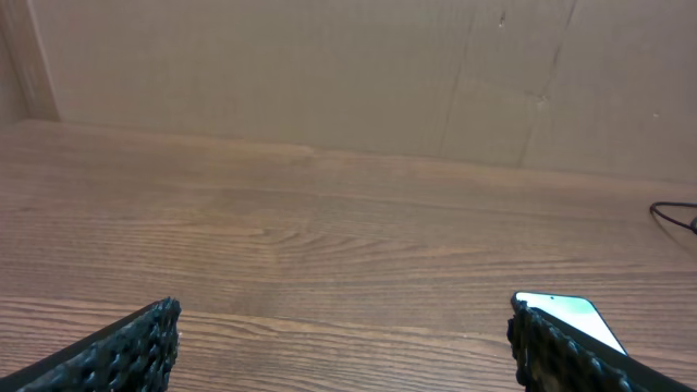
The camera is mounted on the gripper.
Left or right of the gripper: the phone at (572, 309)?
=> right
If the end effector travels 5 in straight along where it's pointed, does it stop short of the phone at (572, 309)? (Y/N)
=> Y
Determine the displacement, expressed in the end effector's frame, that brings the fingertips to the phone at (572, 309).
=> right 8.0 in, down 6.4 in and forward 6.8 in
